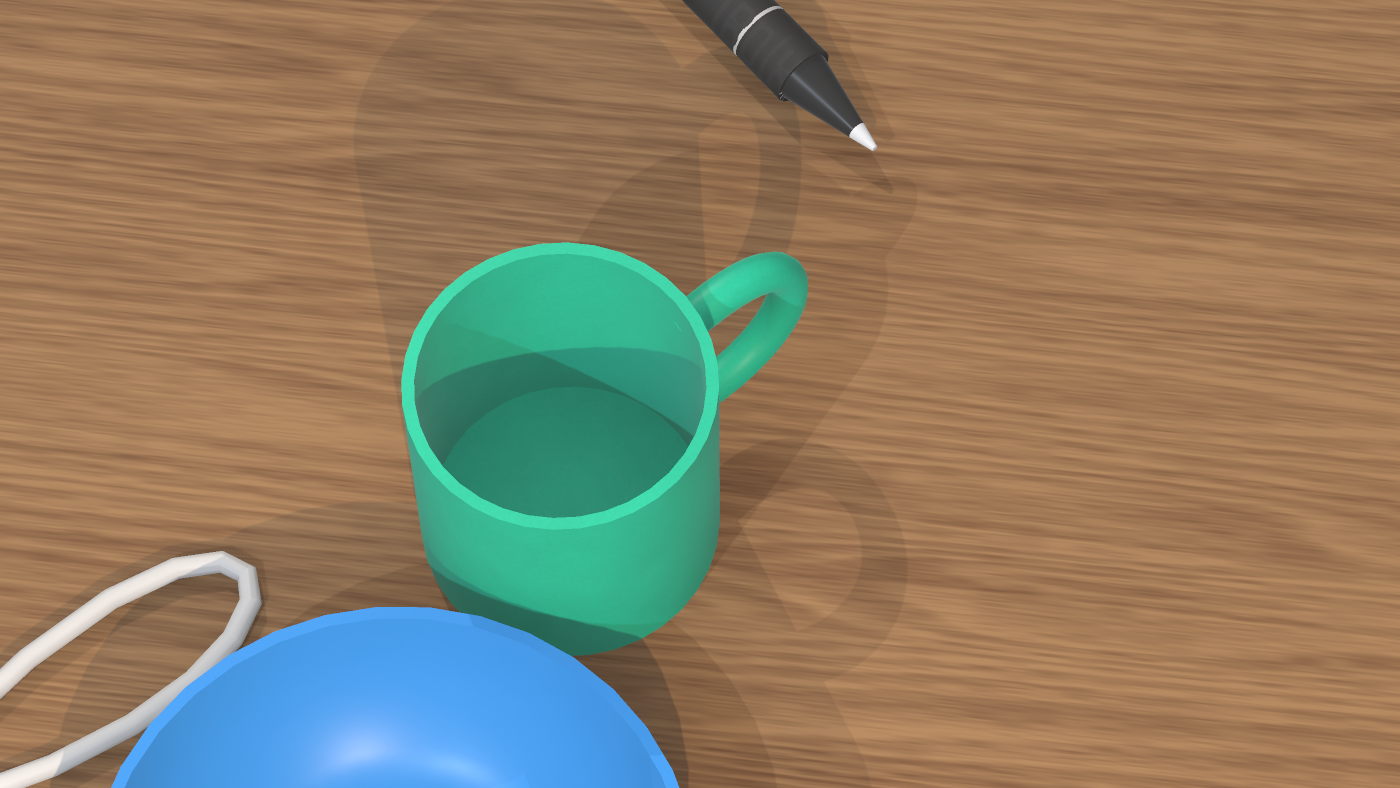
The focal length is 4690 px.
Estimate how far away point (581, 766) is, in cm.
112.7
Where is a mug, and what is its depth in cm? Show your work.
Position in the image: (580, 432)
Opposite edges: (498, 621), (631, 257)
Span in pixels = sqrt((631 - 498)^2 + (621 - 257)^2) = 388 px
Actual span: about 9.7 cm
Depth = focal length * actual span / span in pixels = 4690 * 9.7 / 388 = 117.2 cm
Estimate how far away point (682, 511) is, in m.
1.112
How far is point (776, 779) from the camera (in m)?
1.145
